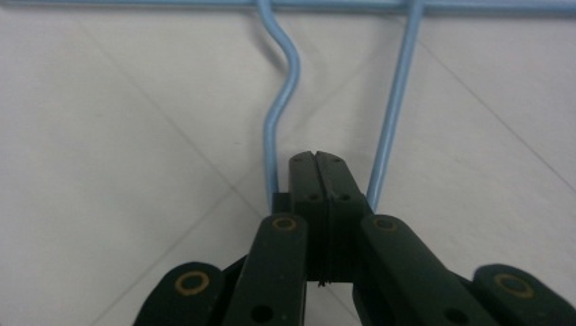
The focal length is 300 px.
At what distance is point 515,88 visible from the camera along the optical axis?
11.6 cm

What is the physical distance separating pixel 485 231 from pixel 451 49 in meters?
0.07

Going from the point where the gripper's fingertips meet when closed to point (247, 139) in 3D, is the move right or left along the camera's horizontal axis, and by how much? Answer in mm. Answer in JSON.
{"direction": "left", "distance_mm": 25}

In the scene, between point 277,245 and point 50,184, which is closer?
point 277,245

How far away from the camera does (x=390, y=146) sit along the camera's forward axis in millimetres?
117

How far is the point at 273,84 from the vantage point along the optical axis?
121 mm

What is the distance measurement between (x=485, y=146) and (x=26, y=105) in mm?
191

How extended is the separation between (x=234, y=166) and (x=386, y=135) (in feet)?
0.20

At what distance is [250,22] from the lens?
0.399ft

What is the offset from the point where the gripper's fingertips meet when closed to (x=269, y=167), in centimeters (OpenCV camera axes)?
(-1.6, -0.4, 0.6)

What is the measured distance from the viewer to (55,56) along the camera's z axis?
0.410ft

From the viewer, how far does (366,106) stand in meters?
0.12

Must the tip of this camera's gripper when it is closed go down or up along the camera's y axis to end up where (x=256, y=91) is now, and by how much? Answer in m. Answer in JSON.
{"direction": "up", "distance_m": 0.036}

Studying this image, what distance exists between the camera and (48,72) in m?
0.12

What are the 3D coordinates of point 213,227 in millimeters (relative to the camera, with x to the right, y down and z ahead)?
(-30, 27, 121)

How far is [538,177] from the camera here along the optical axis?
0.12 meters

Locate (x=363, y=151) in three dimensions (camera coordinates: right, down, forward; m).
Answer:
(0.030, -0.004, 0.118)

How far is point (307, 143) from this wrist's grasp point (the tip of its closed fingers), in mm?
16

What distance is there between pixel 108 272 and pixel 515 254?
0.17 m

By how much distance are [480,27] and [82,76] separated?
0.17 meters

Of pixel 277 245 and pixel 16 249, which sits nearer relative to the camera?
pixel 277 245

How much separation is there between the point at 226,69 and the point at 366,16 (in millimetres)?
61

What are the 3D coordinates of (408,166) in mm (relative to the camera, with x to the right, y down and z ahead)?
(48, 2, 117)

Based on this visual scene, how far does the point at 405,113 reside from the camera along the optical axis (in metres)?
0.12

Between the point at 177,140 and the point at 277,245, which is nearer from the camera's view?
the point at 277,245
